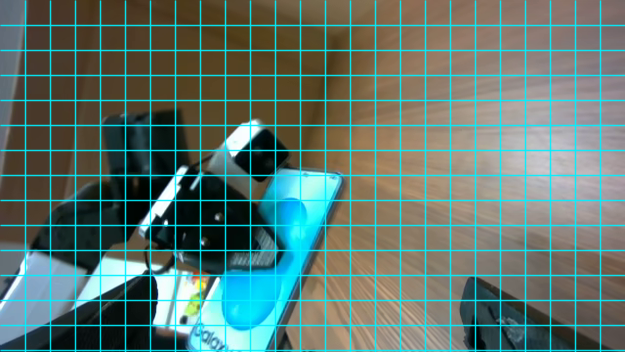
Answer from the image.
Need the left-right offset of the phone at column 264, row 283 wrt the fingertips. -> 1.2 inches left
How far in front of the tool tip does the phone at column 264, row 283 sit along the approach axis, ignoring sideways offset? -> roughly 3.3 inches
